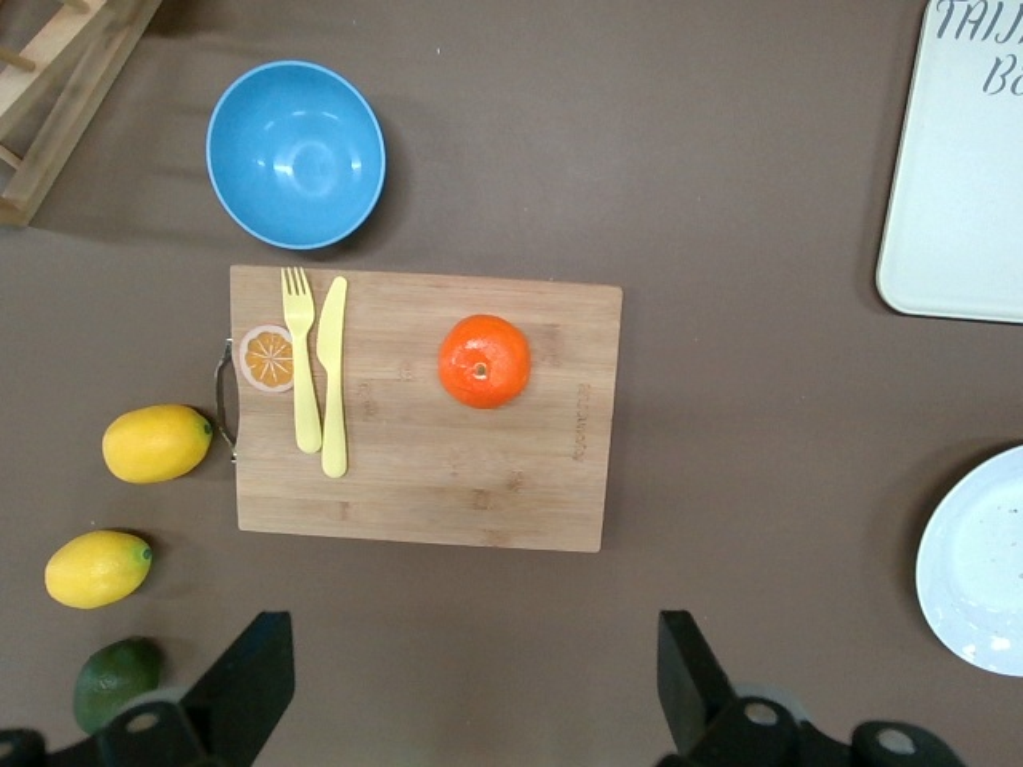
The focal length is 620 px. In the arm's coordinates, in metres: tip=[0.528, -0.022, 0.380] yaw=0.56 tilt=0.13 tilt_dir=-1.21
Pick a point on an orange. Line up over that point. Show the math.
Orange: pixel (485, 363)
Spot straight below the gripper: (514, 380)
Error right in the picture: about -0.021 m
Error up in the picture: about 0.014 m
Picture right, in the arm's axes = (cos(yaw), sin(yaw)) = (cos(0.56), sin(0.56)) = (0.847, 0.531)
Picture up, in the arm's axes = (-sin(yaw), cos(yaw)) = (-0.531, 0.847)
Move = error right * picture right + error up * picture up = -0.021 * (0.847, 0.531) + 0.014 * (-0.531, 0.847) = (-0.025, 0.001) m
Target = tip + move = (0.528, -0.022) + (-0.025, 0.001) = (0.503, -0.021) m
Distance to move = sqrt((-0.025)^2 + 0.001^2) = 0.025 m
Already lined up (within 0.02 m)? 0.025 >= 0.02, so no
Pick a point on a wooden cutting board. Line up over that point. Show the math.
Wooden cutting board: pixel (441, 472)
Spot straight below the gripper: (514, 380)
Error right in the picture: about -0.067 m
Error up in the picture: about -0.094 m
Picture right, in the arm's axes = (cos(yaw), sin(yaw)) = (cos(0.56), sin(0.56)) = (0.847, 0.531)
Picture up, in the arm's axes = (-sin(yaw), cos(yaw)) = (-0.531, 0.847)
Move = error right * picture right + error up * picture up = -0.067 * (0.847, 0.531) + (-0.094) * (-0.531, 0.847) = (-0.007, -0.115) m
Target = tip + move = (0.528, -0.022) + (-0.007, -0.115) = (0.521, -0.137) m
Distance to move = sqrt((-0.007)^2 + (-0.115)^2) = 0.115 m
Already lined up (within 0.02 m)? 0.115 >= 0.02, so no
